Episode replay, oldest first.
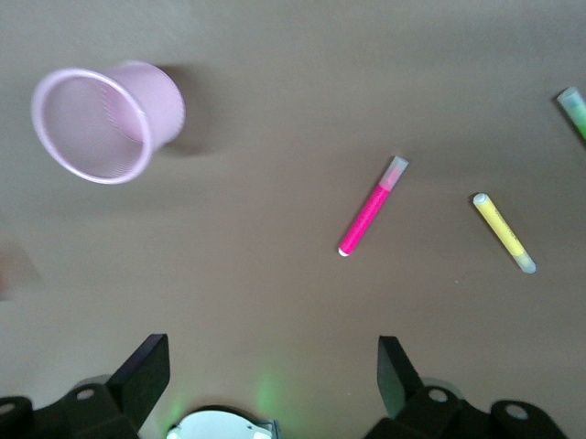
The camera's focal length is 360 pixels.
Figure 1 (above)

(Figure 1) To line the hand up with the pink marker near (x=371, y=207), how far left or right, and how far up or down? 9.4 cm to the right, 6.0 cm up.
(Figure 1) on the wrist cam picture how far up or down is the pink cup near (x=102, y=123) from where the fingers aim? 14.4 cm up.
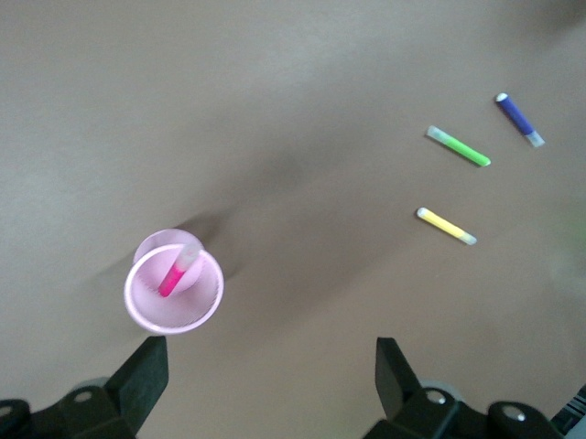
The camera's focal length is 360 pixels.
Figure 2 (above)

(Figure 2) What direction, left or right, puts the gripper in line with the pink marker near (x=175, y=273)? Left.
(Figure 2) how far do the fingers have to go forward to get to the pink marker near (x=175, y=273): Approximately 19.0 cm.
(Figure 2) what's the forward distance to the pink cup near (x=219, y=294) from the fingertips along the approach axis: Approximately 19.1 cm.
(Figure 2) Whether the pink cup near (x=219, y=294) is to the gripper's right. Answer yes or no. No.
